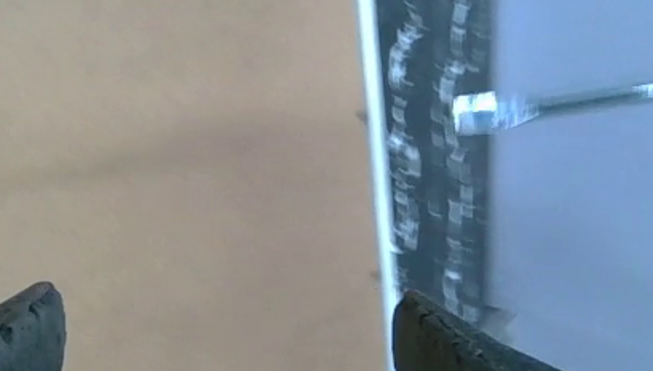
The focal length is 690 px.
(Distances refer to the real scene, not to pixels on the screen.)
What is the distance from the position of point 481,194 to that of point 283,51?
41.1cm

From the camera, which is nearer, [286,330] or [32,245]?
[32,245]

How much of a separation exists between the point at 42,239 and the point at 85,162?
3.2 centimetres

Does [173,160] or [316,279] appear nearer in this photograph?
[173,160]

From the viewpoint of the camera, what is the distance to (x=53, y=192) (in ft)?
0.720

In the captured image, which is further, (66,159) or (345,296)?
(345,296)

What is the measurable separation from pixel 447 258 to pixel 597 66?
0.851 ft

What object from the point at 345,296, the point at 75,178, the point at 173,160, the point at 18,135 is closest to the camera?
the point at 18,135

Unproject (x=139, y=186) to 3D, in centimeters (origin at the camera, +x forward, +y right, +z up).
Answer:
(25.7, -7.1, 0.0)

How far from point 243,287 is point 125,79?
0.121 metres

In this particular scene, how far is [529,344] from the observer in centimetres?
80.2

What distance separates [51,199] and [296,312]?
0.181 m

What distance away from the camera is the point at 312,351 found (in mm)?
391

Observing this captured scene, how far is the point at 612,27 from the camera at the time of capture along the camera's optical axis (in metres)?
0.710

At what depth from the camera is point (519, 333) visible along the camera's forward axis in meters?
0.805

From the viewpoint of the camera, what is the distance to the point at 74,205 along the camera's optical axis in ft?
0.746

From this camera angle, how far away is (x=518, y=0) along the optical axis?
735 mm

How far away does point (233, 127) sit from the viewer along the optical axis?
0.310 m

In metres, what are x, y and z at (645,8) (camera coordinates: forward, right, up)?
(0.696, 0.296, 0.164)

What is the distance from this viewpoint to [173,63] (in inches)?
10.66

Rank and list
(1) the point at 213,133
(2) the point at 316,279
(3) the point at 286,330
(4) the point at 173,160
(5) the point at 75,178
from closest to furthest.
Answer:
(5) the point at 75,178 < (4) the point at 173,160 < (1) the point at 213,133 < (3) the point at 286,330 < (2) the point at 316,279

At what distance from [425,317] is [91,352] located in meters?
0.154

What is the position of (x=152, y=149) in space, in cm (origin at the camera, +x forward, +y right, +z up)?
(26.2, -6.8, 1.4)
